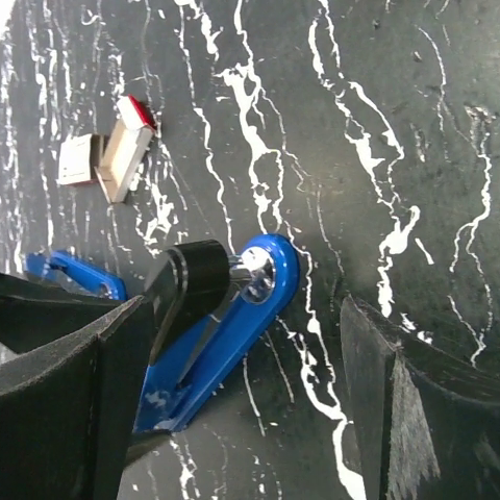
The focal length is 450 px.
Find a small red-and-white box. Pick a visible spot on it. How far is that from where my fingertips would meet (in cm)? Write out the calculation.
Where the fingertips would meet: at (244, 308), depth ~ 14.9 cm
Small red-and-white box: at (133, 127), depth ~ 31.6 cm
Forward = object depth - fingertip depth = 31.6 - 14.9 = 16.7 cm
Right of the fingertips ~ -8.7 cm
Down from the fingertips ~ -10.7 cm
Distance = sqrt(forward**2 + right**2 + down**2) = sqrt(16.7**2 + (-8.7)**2 + (-10.7)**2) = 21.7 cm
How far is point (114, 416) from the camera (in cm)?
11.2
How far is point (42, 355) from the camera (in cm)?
9.5
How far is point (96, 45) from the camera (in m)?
0.396
